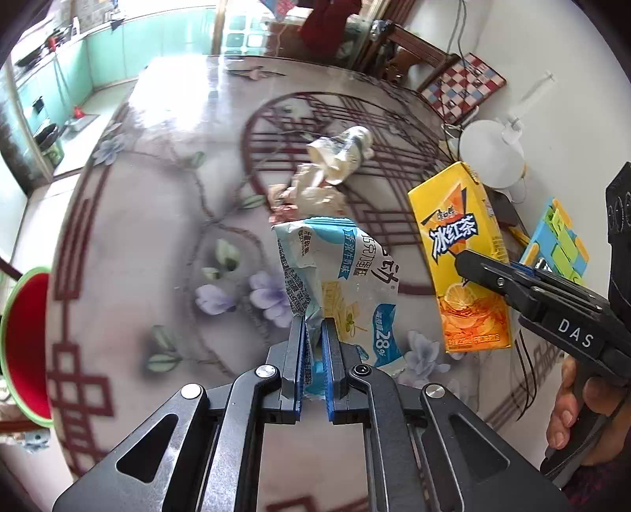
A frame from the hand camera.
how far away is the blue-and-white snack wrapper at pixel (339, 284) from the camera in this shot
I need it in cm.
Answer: Approx. 13.0 centimeters.
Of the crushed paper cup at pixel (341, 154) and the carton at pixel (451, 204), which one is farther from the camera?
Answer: The crushed paper cup.
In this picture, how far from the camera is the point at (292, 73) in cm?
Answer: Approx. 42.7 centimeters.
